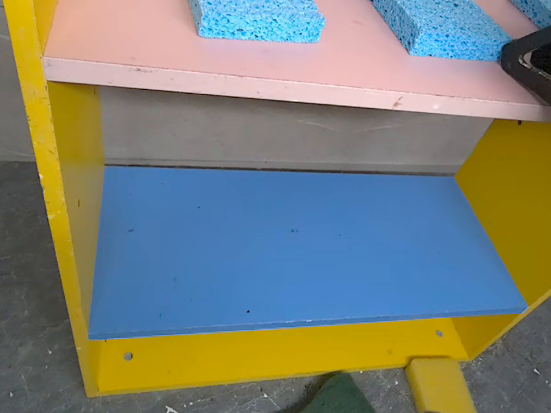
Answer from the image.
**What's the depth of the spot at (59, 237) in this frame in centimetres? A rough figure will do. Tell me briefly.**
The depth of the spot at (59, 237) is 29 cm.

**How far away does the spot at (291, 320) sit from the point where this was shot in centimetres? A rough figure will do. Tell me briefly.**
The distance between the lens and the spot at (291, 320) is 45 cm.

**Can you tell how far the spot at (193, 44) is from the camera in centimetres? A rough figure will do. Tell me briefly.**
Looking through the camera, the spot at (193, 44) is about 24 cm away.

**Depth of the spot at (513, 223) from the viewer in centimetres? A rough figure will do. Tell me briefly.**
The depth of the spot at (513, 223) is 56 cm.

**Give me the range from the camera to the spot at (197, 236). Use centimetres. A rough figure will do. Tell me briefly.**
From the lens, the spot at (197, 236) is about 49 cm away.

